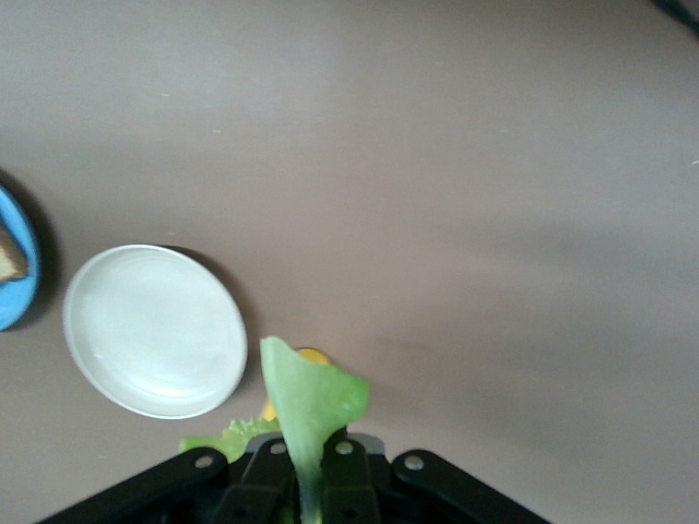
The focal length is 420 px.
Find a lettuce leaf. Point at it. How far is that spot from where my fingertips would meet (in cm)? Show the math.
Where the fingertips would meet: at (324, 417), depth ≈ 16.4 cm
Lettuce leaf: at (317, 399), depth ≈ 13.7 cm
Ahead = object depth − fingertip depth = 13.7 − 16.4 = -2.7 cm
Right of the fingertips ≈ -0.1 cm
Down from the fingertips ≈ -1.6 cm
Total distance = √(ahead² + right² + down²) = √((-2.7)² + (-0.1)² + (-1.6)²) = 3.1 cm
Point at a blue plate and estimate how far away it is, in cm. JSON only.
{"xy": [18, 292], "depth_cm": 45.6}
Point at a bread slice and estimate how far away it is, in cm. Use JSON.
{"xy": [13, 261], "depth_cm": 44.3}
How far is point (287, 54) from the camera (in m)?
0.377
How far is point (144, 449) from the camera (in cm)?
51.5
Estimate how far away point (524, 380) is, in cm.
43.3
